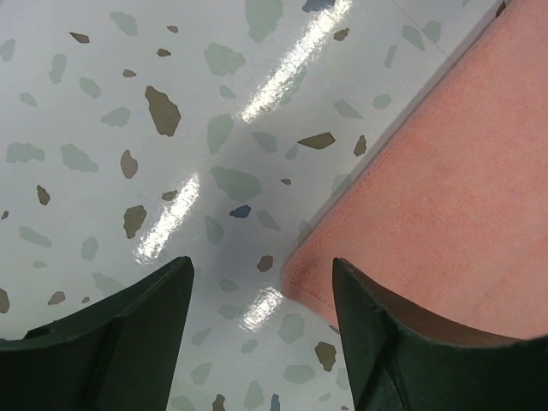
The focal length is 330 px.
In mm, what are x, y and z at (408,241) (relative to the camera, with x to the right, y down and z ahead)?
(71, 19, 183)

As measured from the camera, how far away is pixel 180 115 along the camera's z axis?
6.50 inches

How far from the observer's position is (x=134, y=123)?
0.165m

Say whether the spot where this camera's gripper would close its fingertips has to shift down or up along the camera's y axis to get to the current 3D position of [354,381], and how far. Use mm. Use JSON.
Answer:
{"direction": "down", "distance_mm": 31}

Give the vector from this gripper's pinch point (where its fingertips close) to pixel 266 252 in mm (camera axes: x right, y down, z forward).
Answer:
(1, -1, 34)

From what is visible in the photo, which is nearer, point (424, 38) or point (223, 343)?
point (424, 38)

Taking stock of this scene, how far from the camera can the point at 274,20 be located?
0.157m

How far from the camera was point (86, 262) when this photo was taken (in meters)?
0.180

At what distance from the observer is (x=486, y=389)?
0.153ft

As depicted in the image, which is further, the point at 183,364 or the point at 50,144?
the point at 183,364

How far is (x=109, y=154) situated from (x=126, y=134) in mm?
14

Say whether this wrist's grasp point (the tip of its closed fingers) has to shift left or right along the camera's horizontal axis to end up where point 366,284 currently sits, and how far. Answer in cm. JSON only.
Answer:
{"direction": "right", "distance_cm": 3.6}

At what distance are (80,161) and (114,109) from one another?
0.105ft

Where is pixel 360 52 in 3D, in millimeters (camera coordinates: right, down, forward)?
(40, -76, 162)

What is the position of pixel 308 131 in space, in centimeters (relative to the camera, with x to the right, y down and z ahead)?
(1.5, -3.9, 16.9)

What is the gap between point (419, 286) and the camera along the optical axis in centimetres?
18.9

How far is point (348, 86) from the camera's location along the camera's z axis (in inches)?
6.49

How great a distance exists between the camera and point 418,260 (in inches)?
7.32

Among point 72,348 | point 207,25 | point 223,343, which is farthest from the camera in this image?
point 223,343

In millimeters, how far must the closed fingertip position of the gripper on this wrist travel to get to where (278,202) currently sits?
40

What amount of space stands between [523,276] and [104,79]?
25.0cm

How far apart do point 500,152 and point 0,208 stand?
0.264 m

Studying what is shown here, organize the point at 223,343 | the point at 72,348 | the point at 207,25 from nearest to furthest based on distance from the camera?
the point at 72,348 < the point at 207,25 < the point at 223,343

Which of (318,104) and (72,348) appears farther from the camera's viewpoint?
(318,104)

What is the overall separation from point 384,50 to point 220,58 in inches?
3.14

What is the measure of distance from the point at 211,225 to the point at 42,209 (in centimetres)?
8.9

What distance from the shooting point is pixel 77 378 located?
62 millimetres
